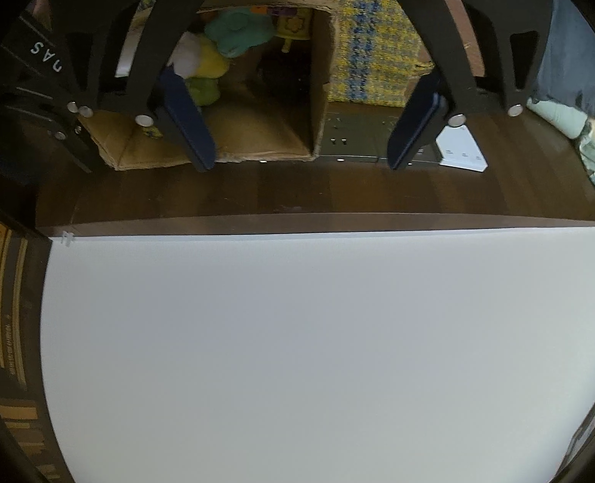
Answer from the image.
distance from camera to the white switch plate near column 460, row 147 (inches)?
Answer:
About 9.6 inches.
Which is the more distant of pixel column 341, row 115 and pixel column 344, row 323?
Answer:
Pixel column 341, row 115.
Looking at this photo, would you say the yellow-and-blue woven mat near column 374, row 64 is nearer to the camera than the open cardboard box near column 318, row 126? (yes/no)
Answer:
No.
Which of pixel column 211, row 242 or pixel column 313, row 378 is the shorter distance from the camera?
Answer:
Pixel column 313, row 378.
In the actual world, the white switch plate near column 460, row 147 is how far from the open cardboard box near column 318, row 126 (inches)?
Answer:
About 8.4 inches.
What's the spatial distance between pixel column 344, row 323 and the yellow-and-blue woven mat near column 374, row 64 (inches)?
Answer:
About 12.6 inches.
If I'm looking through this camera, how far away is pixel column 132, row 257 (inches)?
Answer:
About 9.7 inches.
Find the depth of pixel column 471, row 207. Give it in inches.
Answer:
About 8.8 inches.
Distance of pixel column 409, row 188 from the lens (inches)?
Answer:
About 9.1 inches.
